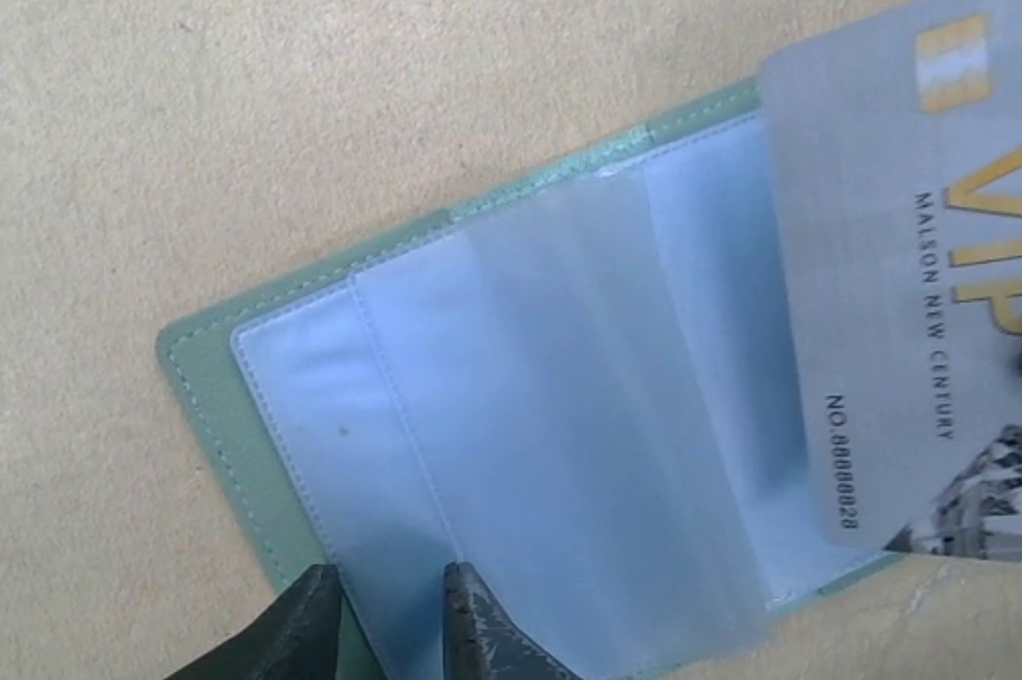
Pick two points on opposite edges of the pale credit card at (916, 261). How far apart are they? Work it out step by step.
Real size ≈ 8.2 cm
Edge pixels: (916, 3), (916, 549)
Size in the image = 549 − 3 = 546 px
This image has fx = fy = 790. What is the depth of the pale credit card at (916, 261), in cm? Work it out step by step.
Distance from the camera = focal length × real size ÷ size in the image = 790 × 8.2 ÷ 546 = 11.9 cm
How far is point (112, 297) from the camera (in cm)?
14.3
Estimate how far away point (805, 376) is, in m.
0.13
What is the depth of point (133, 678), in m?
0.15
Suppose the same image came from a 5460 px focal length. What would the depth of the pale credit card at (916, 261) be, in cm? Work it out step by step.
Distance from the camera = focal length × real size ÷ size in the image = 5460 × 8.2 ÷ 546 = 82.0 cm
